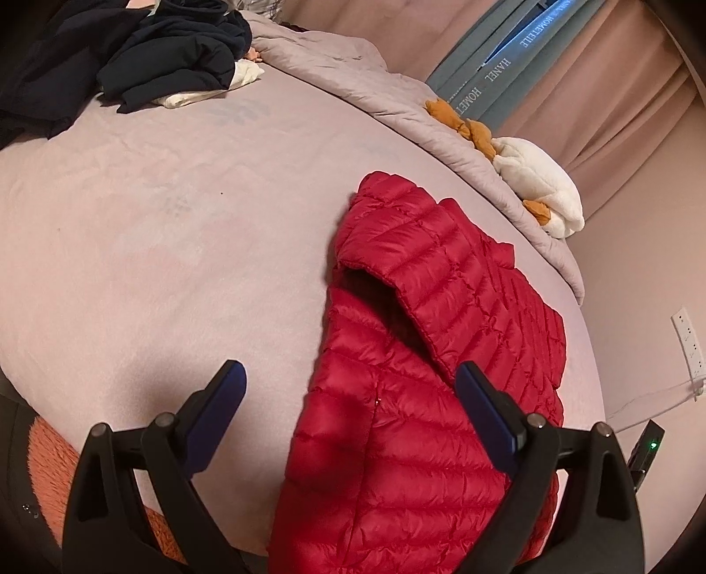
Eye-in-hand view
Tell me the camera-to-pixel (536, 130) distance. approximately 1.012 m
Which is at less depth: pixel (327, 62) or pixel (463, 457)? pixel (463, 457)
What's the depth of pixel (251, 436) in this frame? approximately 0.150 m
